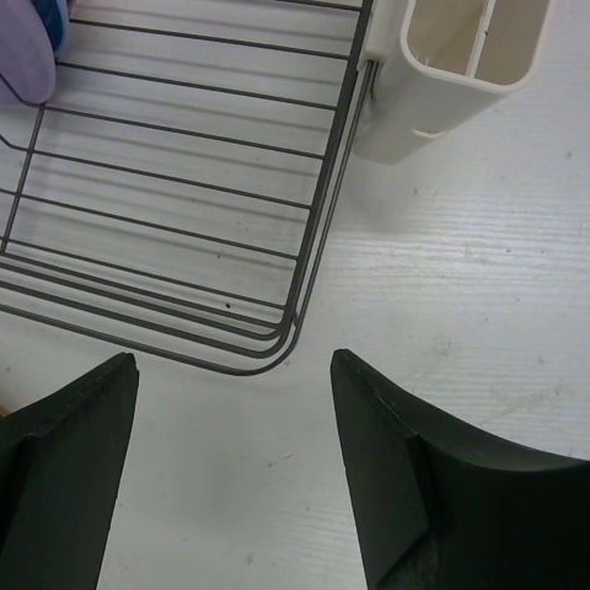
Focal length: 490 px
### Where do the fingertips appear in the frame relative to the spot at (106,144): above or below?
below

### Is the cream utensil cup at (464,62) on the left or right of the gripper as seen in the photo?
right

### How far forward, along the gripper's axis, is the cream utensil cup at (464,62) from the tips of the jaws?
about 0.119 metres

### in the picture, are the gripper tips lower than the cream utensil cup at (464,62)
yes

